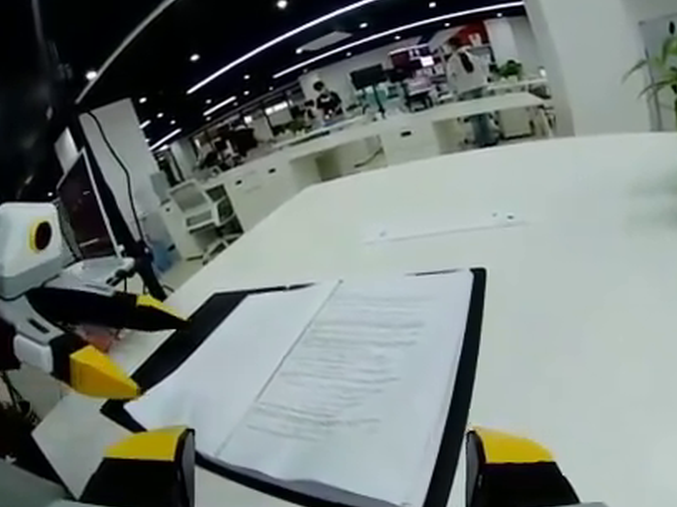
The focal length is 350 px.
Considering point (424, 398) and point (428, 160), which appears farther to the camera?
point (428, 160)

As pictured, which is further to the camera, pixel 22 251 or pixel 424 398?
pixel 424 398

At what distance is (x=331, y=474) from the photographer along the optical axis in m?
0.216

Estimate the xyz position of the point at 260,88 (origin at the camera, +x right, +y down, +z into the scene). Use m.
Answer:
(-1.328, -2.918, 5.609)

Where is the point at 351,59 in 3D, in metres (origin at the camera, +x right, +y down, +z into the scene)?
(0.276, -3.578, 5.761)

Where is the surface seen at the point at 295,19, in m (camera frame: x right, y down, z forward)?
(-0.604, -3.600, 4.485)

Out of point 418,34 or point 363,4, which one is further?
point 418,34

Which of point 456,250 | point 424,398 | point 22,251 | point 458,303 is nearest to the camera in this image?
point 22,251

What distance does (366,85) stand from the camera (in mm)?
5332

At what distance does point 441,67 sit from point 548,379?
17.315ft

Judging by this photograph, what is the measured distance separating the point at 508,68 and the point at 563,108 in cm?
298.6

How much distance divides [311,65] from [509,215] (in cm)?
623.7

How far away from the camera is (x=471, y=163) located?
0.881 m

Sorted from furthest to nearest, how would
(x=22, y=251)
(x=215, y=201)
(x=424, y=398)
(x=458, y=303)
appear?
(x=215, y=201)
(x=458, y=303)
(x=424, y=398)
(x=22, y=251)

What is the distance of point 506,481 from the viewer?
0.060 m

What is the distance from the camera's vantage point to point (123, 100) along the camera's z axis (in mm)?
4196

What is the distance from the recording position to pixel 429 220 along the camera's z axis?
24.43 inches

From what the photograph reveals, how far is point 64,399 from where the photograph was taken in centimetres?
46.8

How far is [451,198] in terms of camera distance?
27.11 inches

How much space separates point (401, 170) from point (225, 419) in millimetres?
916

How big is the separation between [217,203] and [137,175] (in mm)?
1779

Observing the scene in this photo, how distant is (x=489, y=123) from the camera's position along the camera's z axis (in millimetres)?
4160

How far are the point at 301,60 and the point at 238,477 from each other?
6525 millimetres
